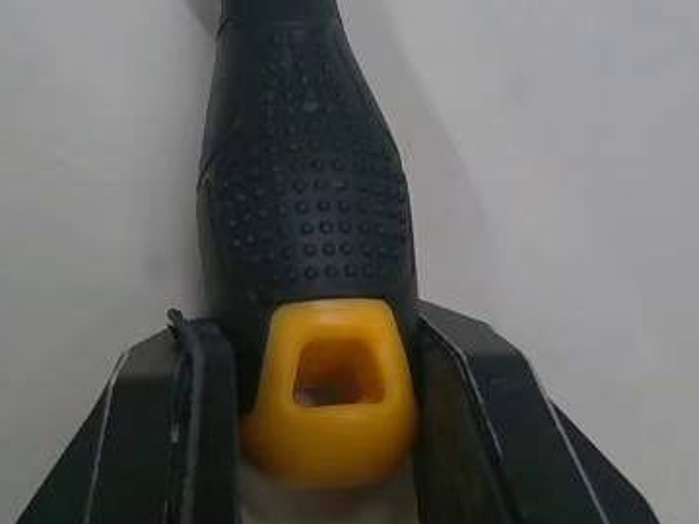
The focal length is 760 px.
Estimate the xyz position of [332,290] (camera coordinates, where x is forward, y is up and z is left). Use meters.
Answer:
(0.082, -0.003, 0.002)

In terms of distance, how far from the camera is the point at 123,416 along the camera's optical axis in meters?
0.069

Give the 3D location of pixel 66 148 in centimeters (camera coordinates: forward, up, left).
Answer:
(10.9, 1.7, 4.2)

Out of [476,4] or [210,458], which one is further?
[476,4]

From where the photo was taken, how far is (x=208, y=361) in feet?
0.255

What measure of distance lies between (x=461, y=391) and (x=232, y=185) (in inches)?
1.36

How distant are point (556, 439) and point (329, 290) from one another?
0.088ft

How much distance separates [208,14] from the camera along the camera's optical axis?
12.0 centimetres

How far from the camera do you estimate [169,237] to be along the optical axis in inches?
4.15

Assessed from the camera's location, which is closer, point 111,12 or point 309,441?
point 309,441

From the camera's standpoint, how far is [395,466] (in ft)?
0.274

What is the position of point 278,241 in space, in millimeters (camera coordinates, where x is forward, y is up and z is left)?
(84, 2, 8)

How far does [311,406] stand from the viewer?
8.7 centimetres

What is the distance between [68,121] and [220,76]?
0.030m

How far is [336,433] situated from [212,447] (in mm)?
16

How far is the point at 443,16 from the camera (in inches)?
4.86

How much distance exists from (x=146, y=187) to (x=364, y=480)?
0.052 m

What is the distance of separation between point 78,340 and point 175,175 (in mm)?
27

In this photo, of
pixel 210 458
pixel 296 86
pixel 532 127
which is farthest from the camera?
pixel 532 127

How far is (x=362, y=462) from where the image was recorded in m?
0.081

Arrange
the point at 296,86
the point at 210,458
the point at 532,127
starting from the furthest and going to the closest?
the point at 532,127, the point at 296,86, the point at 210,458

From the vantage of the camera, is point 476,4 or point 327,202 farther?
point 476,4

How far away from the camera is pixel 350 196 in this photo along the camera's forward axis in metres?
0.087
